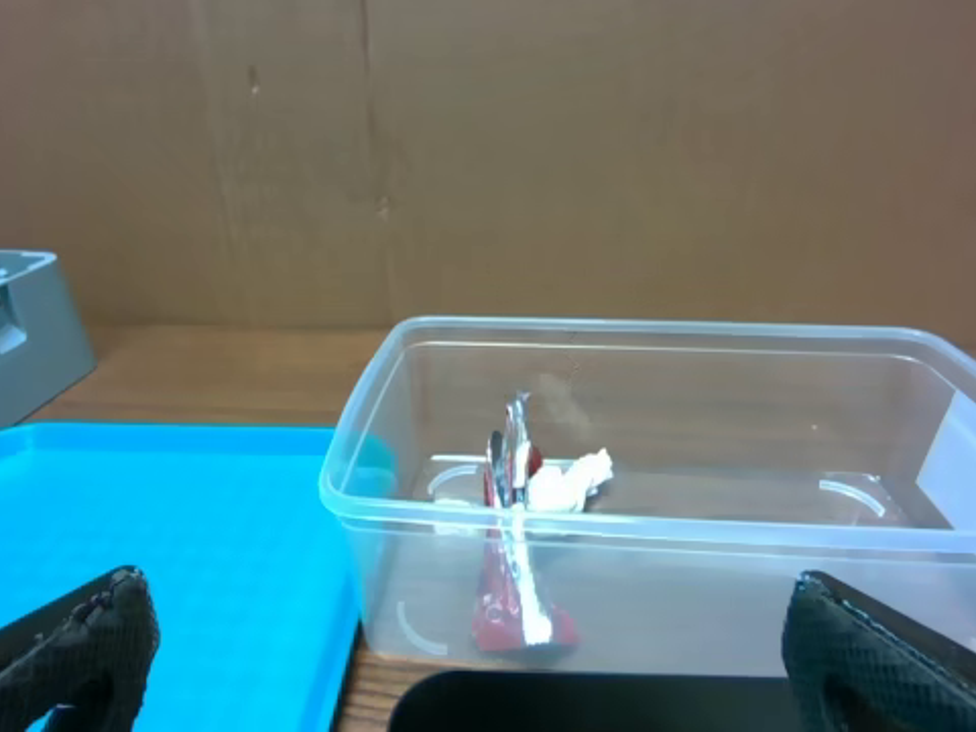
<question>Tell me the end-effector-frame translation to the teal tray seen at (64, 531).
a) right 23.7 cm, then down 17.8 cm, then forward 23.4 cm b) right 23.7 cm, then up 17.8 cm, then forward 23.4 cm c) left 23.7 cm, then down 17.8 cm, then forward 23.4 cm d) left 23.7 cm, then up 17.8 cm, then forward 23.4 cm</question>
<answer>c</answer>
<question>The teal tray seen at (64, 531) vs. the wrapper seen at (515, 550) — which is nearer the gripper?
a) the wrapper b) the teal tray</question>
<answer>a</answer>
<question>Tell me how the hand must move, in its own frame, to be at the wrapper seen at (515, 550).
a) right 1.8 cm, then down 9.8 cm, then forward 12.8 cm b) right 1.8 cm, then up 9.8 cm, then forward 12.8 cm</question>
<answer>a</answer>
